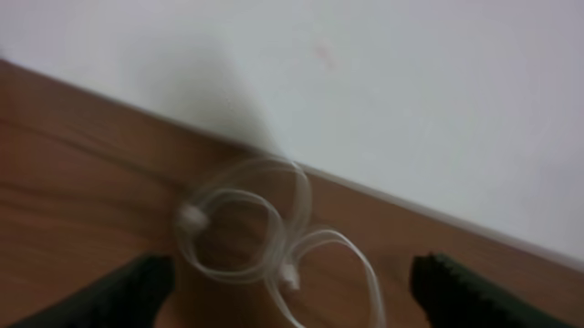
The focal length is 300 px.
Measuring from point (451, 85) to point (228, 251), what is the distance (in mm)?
274

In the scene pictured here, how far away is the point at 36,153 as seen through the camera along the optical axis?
12.18 inches

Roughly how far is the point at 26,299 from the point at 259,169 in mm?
251

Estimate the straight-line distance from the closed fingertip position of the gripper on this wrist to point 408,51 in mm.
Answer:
224

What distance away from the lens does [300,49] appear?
0.882ft

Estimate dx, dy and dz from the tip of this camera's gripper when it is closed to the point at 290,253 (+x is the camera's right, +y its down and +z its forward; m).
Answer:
(-0.003, 0.069, 0.244)

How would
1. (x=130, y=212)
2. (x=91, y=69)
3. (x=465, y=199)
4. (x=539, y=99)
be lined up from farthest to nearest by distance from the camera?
(x=465, y=199) → (x=91, y=69) → (x=130, y=212) → (x=539, y=99)

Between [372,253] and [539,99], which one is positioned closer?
[539,99]

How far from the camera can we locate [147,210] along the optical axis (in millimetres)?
315

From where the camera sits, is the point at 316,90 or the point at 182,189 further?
the point at 182,189

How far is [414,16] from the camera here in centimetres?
22.7

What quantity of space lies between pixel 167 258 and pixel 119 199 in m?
0.083

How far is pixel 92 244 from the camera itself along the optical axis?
28.2cm

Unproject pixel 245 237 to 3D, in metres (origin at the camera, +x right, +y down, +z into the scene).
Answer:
(-0.054, 0.082, 0.333)

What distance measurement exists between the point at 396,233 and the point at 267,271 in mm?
188

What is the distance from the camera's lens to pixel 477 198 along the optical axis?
1.270 ft

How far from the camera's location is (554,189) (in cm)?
34.6

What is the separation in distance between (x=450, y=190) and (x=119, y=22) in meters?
0.423

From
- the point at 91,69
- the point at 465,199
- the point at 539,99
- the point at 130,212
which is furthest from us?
the point at 465,199

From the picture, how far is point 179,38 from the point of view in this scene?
28.4 centimetres

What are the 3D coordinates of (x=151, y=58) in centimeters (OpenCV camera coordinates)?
(-15.0, -11.1, 31.0)

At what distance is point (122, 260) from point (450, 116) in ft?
1.148

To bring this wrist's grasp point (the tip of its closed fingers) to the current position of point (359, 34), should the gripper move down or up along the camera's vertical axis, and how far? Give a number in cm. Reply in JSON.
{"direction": "up", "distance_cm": 14.3}

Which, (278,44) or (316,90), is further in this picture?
(316,90)

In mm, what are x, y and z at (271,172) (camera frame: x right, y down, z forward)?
(-30, 11, 390)

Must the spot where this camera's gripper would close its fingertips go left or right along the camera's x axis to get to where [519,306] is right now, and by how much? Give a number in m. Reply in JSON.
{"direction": "right", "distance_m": 0.048}

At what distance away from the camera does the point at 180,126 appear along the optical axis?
0.384m
